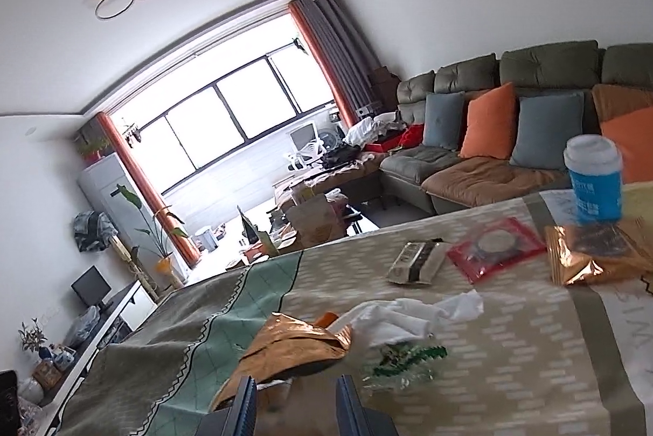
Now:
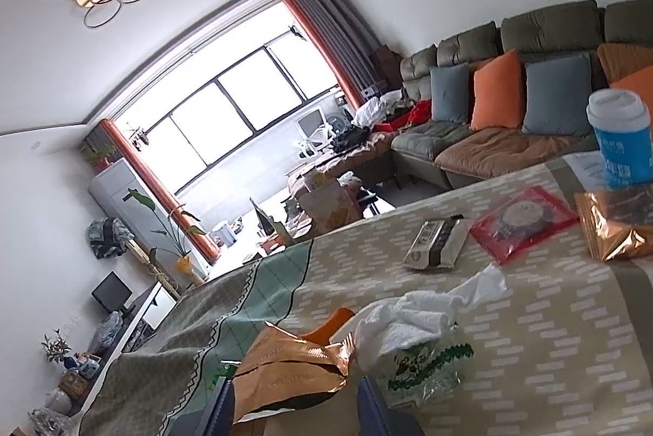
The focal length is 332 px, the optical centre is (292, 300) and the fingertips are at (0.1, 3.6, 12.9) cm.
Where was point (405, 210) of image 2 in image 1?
[391, 230]
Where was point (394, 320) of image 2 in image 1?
[384, 319]
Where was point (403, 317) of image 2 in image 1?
[392, 318]
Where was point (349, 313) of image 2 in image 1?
[335, 316]
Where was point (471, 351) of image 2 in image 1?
[445, 353]
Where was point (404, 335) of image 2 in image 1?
[391, 333]
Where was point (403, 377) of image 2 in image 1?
[386, 367]
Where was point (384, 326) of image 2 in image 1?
[375, 323]
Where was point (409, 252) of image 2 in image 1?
[392, 268]
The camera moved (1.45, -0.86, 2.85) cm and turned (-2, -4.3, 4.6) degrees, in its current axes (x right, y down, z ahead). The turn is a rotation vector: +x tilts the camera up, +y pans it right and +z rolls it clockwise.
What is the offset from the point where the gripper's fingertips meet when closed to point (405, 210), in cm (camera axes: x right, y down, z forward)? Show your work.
Same point in image 1: (391, 230)
Lens distortion: small
Without the rotation = (391, 230) rotated by (2, 4.3, -4.6) degrees = (413, 207)
Shift in x = 413 − 405 = 8 px, too small to triangulate
Depth by eye ≈ 31.6 cm
Right of the camera ≈ 11.6 cm
Down from the camera ≈ -9.2 cm
From the fingertips = (right, down, depth) − fingertips = (11.6, -9.2, 31.6) − (0.1, 3.6, 12.9) = (11.5, -12.8, 18.7) cm
Between the fingers? no
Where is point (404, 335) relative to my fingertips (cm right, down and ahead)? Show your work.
Same point in image 1: (391, 333)
Lens distortion: small
Without the rotation = (391, 333) rotated by (2, 4.3, -4.6) degrees = (420, 313)
Shift in y = 313 − 335 = -22 px
Pixels from centre = 313 − 300 = 13 px
Depth = (focal length × move down − pixels from centre × move ahead) ÷ shift = (332 × (-0.86) − 13 × 2.85) ÷ (-22) = (-285.52 − 37.05) ÷ (-22) = -322.57 ÷ (-22) = 14.7 cm
Right of the camera ≈ 5.2 cm
Down from the camera ≈ 1.6 cm
From the fingertips = (right, down, depth) − fingertips = (5.2, 1.6, 14.7) − (0.1, 3.6, 12.9) = (5.1, -2.0, 1.8) cm
Between the fingers? no
